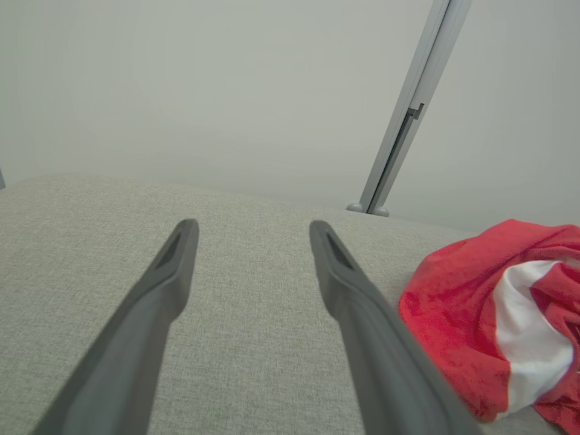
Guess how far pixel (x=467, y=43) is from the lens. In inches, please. 23.3 inches
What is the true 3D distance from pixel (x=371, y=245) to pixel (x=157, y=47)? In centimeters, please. 58.0 centimeters
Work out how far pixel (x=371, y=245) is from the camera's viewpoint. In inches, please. 15.0 inches
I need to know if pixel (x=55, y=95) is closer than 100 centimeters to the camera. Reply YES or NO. YES
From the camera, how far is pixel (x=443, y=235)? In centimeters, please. 45.2 centimeters
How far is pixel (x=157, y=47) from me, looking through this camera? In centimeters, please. 58.1 centimeters
